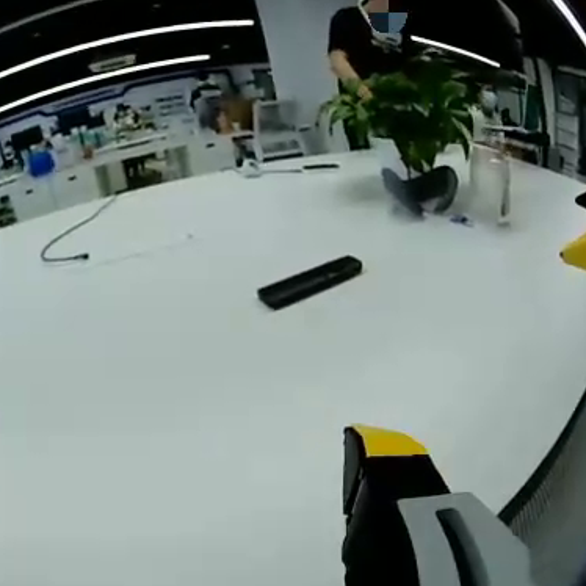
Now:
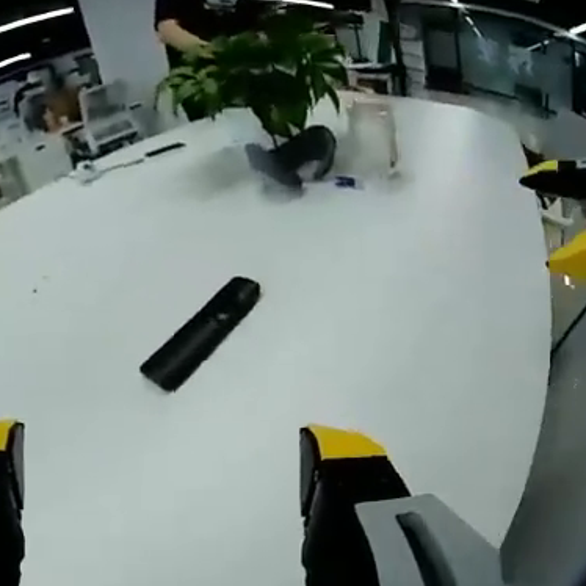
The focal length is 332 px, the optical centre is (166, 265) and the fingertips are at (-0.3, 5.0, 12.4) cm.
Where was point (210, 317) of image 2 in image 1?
[321, 273]
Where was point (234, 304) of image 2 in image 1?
[340, 272]
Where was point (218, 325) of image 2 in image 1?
[325, 279]
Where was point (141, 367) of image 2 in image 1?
[259, 290]
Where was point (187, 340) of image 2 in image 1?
[299, 283]
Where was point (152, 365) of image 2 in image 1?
[267, 292]
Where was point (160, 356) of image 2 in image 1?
[275, 287]
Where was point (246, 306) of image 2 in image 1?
[349, 275]
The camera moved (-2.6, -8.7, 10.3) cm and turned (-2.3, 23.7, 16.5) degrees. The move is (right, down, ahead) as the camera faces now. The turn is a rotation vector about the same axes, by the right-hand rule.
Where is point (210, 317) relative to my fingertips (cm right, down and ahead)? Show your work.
Same point in image 1: (321, 273)
Lens distortion: significant, but it mostly cancels in the depth
With the camera's turn undone = (321, 273) rotated by (2.3, -23.7, -16.5) degrees = (170, 238)
Shift in y = 238 - 317 = -79 px
Pixels from centre = 238 - 265 = -27 px
Depth = (focal length × move down - pixels from centre × move ahead) / shift = (332 × (-8.7) - (-27) × 10.3) / (-79) = (-2888.4 - (-278.1)) / (-79) = -2610.3 / (-79) = 33.0 cm
Right of the camera = (x - centre x) × depth / focal length = (210 - 166) × 33.0 / 332 = 4.4 cm
Down from the camera = (y - centre y) × depth / focal length = (317 - 265) × 33.0 / 332 = 5.2 cm
Offset = (right, down, depth) - fingertips = (4.4, 5.2, 33.0) - (-0.3, 5.0, 12.4) = (4.7, 0.2, 20.6) cm
Between the fingers? no
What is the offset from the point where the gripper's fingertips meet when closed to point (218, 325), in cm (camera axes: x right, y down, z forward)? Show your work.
Same point in image 1: (325, 279)
Lens distortion: significant, but it mostly cancels in the depth
With the camera's turn undone = (325, 279) rotated by (2.3, -23.7, -16.5) degrees = (175, 242)
Shift in y = 242 - 325 = -83 px
Pixels from centre = 242 - 265 = -23 px
Depth = (focal length × move down - pixels from centre × move ahead) / shift = (332 × (-8.7) - (-23) × 10.3) / (-83) = (-2888.4 - (-236.9)) / (-83) = -2651.5 / (-83) = 31.9 cm
Right of the camera ≈ 5.1 cm
Down from the camera ≈ 5.9 cm
Offset = (right, down, depth) - fingertips = (5.1, 5.9, 31.9) - (-0.3, 5.0, 12.4) = (5.4, 0.9, 19.5) cm
Between the fingers? no
